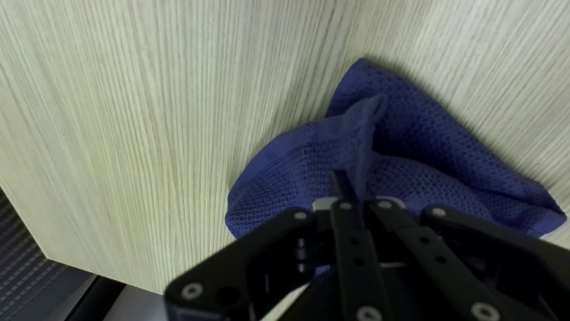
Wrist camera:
deeper object, the pale wooden table at pixel x=156, y=111 vs the dark blue woven cloth at pixel x=428, y=129: pale wooden table
camera depth of the spot at x=297, y=105 (mm): 260
range the dark blue woven cloth at pixel x=428, y=129 to the spot at x=297, y=105 (mm): 99
distance from camera to the spot at x=354, y=247 (mm): 93
